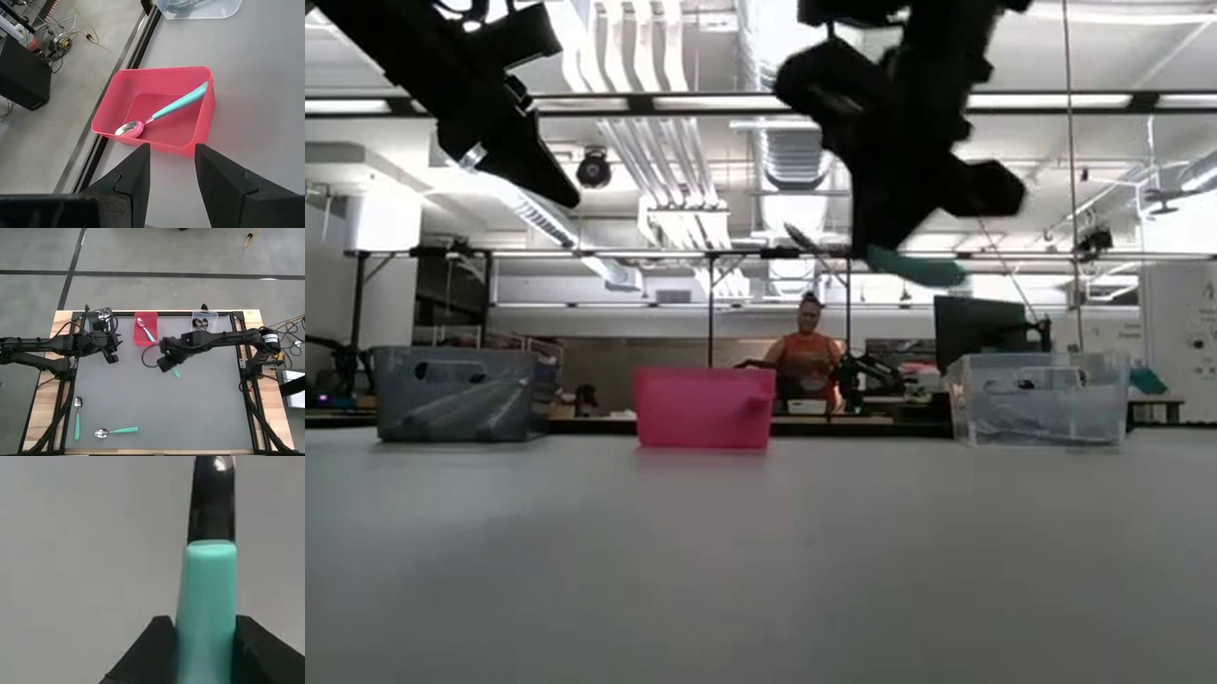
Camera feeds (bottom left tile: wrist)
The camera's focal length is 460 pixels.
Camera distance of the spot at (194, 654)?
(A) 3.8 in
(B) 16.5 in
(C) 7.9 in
(A)
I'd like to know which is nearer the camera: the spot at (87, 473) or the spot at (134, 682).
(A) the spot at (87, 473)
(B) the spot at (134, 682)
(B)
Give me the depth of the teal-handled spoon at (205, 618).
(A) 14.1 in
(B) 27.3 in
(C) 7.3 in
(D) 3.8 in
(D)
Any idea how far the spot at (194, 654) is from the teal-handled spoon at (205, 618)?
0.3 in.
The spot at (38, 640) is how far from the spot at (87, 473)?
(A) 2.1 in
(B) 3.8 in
(B)
